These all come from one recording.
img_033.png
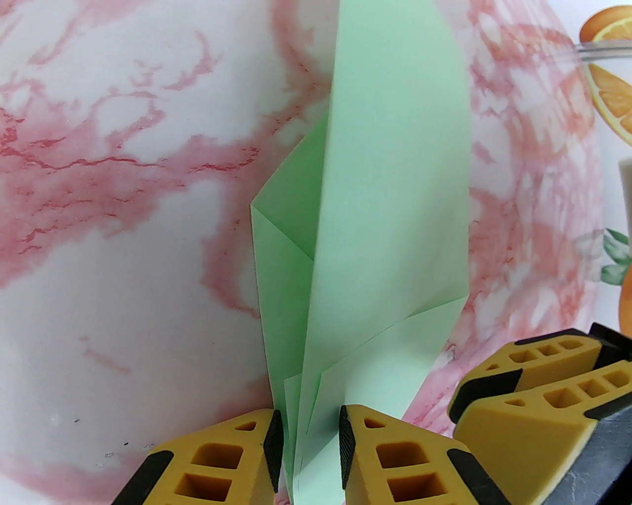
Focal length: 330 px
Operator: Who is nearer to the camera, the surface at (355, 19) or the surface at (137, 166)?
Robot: The surface at (137, 166).
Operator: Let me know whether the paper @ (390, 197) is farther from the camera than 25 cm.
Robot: No.
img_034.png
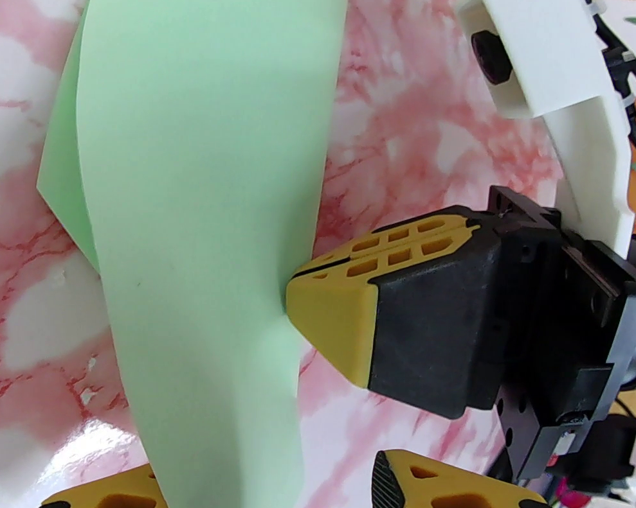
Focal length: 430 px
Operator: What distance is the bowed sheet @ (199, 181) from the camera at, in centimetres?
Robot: About 12 cm.
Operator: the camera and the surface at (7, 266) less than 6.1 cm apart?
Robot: No.
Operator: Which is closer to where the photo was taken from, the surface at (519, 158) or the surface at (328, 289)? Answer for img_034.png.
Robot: The surface at (328, 289).
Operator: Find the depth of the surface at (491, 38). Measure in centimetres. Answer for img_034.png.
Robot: About 11 cm.
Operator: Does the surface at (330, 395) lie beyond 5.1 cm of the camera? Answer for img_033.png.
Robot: Yes.
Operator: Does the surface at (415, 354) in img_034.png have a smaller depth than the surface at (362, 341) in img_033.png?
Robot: No.
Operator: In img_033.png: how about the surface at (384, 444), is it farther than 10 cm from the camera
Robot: No.
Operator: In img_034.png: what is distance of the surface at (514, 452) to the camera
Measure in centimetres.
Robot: About 11 cm.
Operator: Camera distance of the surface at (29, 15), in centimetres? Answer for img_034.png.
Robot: About 8 cm.
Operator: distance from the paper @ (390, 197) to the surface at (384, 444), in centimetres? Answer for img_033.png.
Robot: About 7 cm.
